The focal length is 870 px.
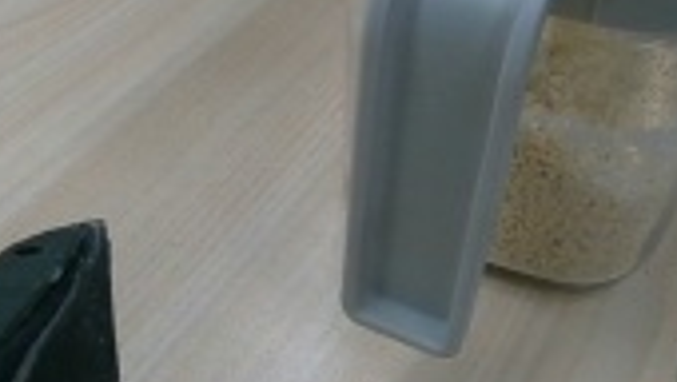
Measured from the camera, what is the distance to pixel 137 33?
0.801ft

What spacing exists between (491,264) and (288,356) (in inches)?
1.94

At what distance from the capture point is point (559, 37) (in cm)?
13.9

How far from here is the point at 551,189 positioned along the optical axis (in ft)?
0.531

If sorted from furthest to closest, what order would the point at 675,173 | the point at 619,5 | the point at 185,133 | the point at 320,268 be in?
the point at 185,133 > the point at 320,268 > the point at 675,173 > the point at 619,5

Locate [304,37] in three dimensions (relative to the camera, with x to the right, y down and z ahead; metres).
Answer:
(-0.010, -0.043, 0.244)

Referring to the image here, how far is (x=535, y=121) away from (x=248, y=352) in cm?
7.2

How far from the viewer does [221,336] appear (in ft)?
0.576

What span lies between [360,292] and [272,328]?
3.8 centimetres

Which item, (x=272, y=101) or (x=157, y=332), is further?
(x=272, y=101)

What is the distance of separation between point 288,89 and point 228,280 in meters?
0.064

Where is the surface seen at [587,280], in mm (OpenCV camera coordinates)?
(51, 19, 178)

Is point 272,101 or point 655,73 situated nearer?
point 655,73

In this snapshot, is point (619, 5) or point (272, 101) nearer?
point (619, 5)

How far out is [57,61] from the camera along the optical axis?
0.235 m

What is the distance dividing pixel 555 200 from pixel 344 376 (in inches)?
2.09

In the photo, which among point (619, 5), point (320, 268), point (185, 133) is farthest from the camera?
point (185, 133)

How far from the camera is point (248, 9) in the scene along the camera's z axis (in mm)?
253

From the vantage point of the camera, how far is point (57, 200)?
0.658 ft

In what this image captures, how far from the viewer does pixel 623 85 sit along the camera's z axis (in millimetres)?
144

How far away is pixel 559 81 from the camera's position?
14.5 centimetres

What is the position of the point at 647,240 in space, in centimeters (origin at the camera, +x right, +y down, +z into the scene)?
(6.4, 1.0, 17.8)

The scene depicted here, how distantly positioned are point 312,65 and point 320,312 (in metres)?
0.082
